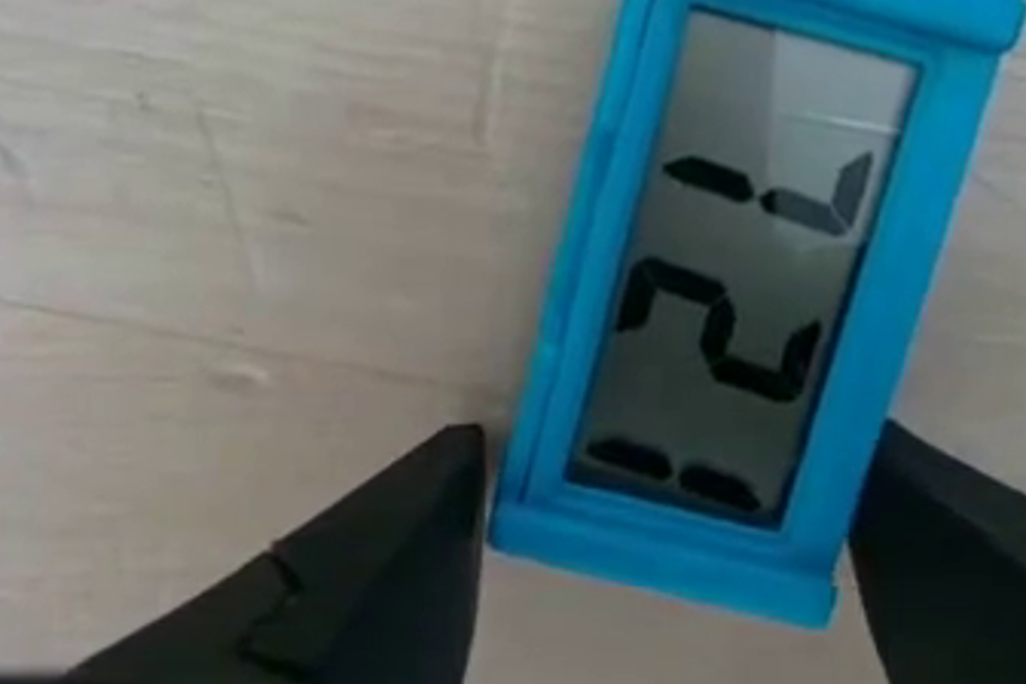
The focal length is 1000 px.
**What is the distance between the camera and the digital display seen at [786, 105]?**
90 mm.

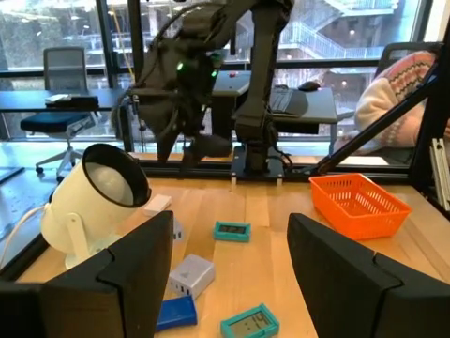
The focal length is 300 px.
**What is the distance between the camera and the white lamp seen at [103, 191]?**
417 mm.

